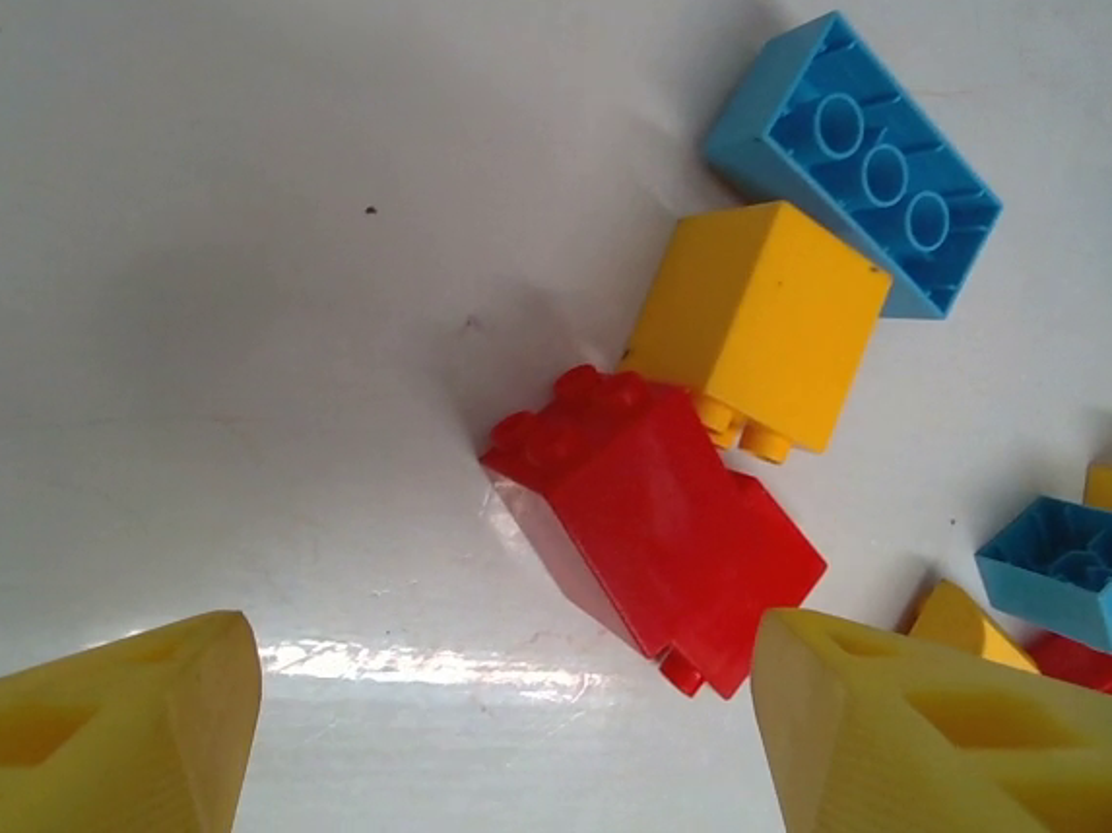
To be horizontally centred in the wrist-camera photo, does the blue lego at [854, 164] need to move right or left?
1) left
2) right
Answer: 1) left
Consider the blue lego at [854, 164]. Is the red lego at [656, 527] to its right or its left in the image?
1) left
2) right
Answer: 1) left
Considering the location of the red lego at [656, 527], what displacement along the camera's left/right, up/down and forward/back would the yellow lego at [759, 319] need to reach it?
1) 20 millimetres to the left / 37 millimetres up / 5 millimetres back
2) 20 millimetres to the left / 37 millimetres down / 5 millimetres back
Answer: 2) 20 millimetres to the left / 37 millimetres down / 5 millimetres back
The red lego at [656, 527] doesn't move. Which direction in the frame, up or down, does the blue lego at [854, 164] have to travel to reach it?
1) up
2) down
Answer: 2) down
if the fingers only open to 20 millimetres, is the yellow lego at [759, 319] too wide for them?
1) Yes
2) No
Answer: 1) Yes
